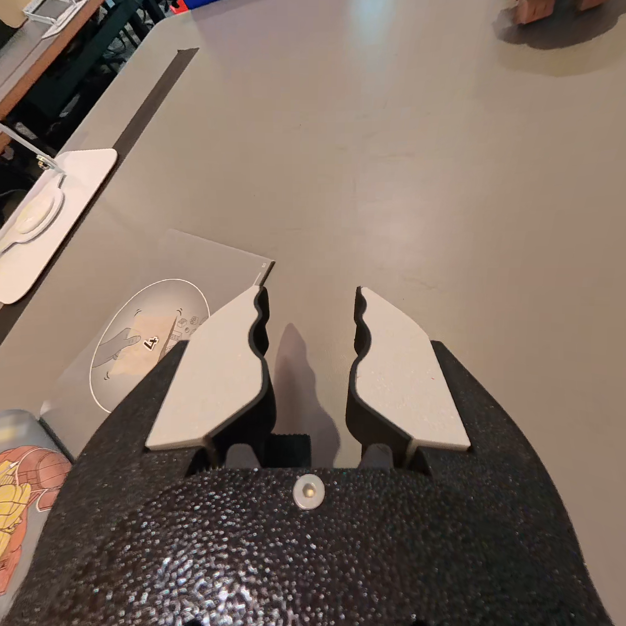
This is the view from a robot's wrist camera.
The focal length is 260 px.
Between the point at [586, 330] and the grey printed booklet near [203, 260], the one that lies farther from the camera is the grey printed booklet near [203, 260].
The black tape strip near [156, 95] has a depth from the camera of 37.0 cm.
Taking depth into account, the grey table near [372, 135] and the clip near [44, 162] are 42.7 cm apart.
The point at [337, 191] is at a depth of 20.0 cm.
